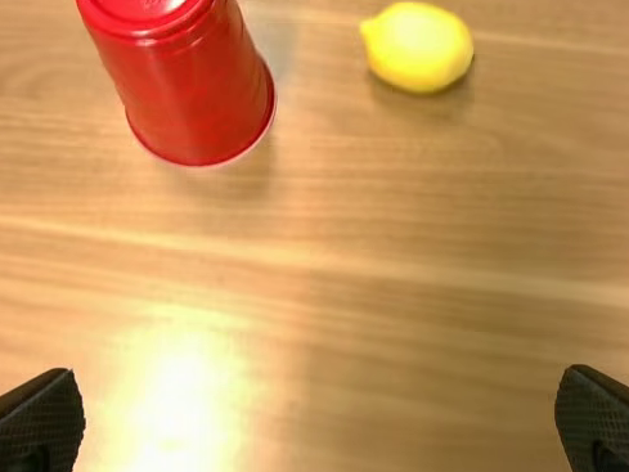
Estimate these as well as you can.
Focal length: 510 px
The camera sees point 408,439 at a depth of 27.6 centimeters.
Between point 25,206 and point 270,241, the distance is 15.1 centimeters.
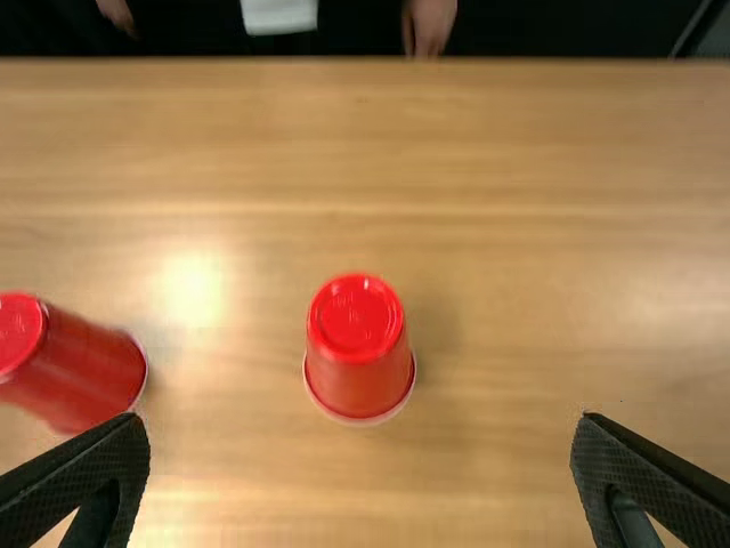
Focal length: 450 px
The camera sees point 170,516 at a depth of 33.5 centimeters.
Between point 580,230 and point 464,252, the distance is 12.1 centimeters.
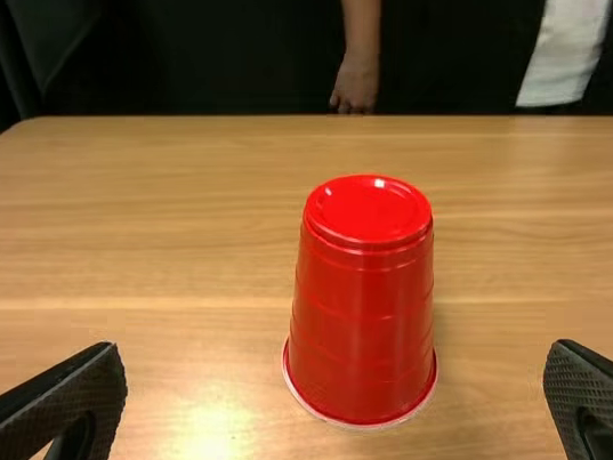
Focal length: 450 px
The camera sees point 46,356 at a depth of 28.9 centimeters.
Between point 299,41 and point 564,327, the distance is 46.9 centimeters.
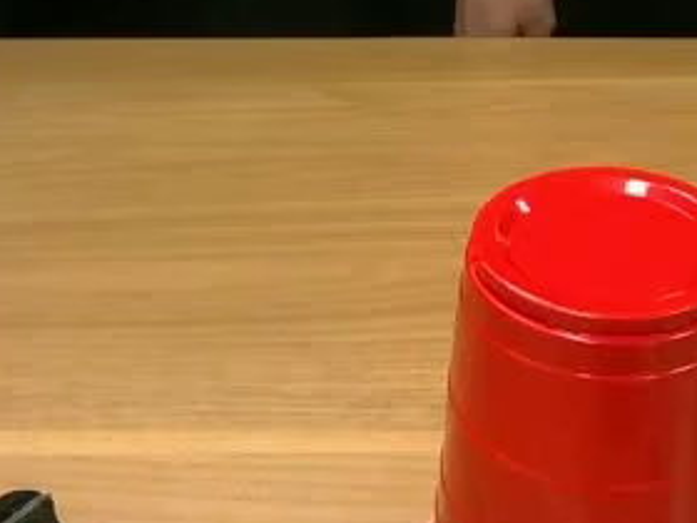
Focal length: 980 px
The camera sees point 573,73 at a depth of 55.3 centimeters.
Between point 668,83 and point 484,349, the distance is 37.9 centimeters.
